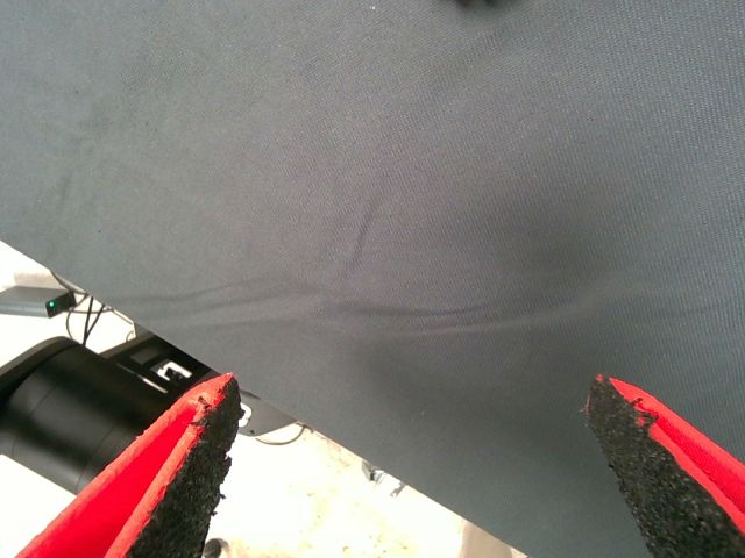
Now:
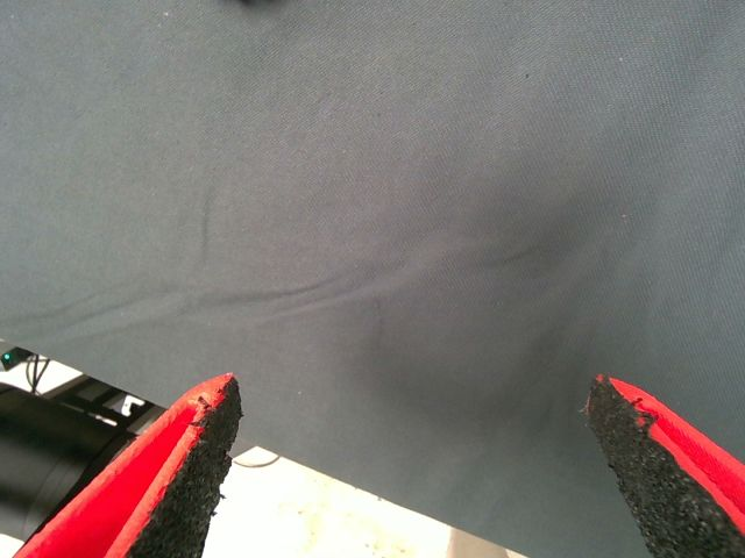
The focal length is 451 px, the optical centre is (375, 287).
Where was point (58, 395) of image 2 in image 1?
[115, 355]
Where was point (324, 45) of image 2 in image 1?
[539, 61]
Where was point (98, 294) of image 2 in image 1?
[232, 285]
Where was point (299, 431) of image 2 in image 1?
[413, 451]
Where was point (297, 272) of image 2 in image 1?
[451, 293]
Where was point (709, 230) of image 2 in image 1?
out of view
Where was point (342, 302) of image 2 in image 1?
[493, 330]
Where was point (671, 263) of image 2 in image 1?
out of view
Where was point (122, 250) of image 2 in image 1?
[268, 245]
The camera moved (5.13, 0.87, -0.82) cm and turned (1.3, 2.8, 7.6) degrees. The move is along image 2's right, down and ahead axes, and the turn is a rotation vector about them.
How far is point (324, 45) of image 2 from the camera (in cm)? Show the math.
In image 1: (539, 61)
Lens distortion: small
Without the rotation = (539, 61) rotated by (-1.3, -2.8, -7.6) degrees = (483, 59)
Parallax in x = 483 - 324 = 159 px
Pixels from centre = 483 - 375 = 108 px
Depth = (focal length * move right - pixels from centre * move ahead) / parallax = (451 * 5.13 - 108 * (-0.82)) / 159 = (2313.63 - (-88.56)) / 159 = 2402.19 / 159 = 15.1 cm
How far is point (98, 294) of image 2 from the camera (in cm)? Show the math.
In image 1: (232, 285)
Lens distortion: small
Without the rotation = (232, 285) rotated by (-1.3, -2.8, -7.6) degrees = (209, 316)
Parallax in x = 209 - 98 = 111 px
Pixels from centre = 209 - 375 = -166 px
Depth = (focal length * move right - pixels from centre * move ahead) / parallax = (451 * 5.13 - (-166) * (-0.82)) / 111 = (2313.63 - 136.12) / 111 = 2177.51 / 111 = 19.6 cm
